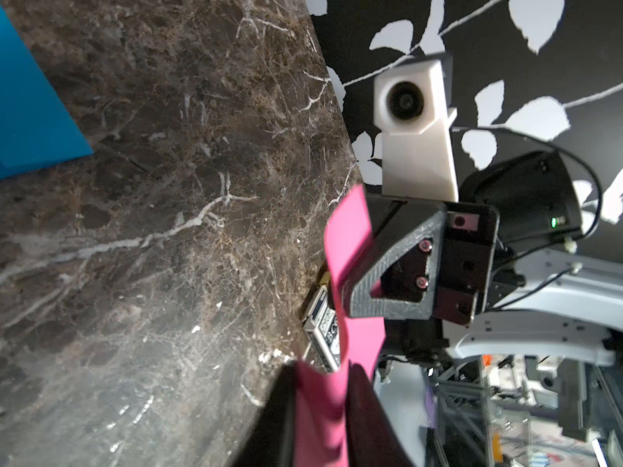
How far from the camera would you say the paper seen at (346, 243) is? Answer in a sentence.
The distance between the camera and the paper seen at (346, 243) comes out to 11.2 centimeters.
How far off is pixel (296, 364) from whoever took this picture? Answer in a sentence.
The distance between the lens and pixel (296, 364) is 7.5 centimeters.
I want to know how far pixel (182, 248) is from the camera. Answer in a sentence.
Pixel (182, 248) appears at a camera distance of 23.0 centimeters.
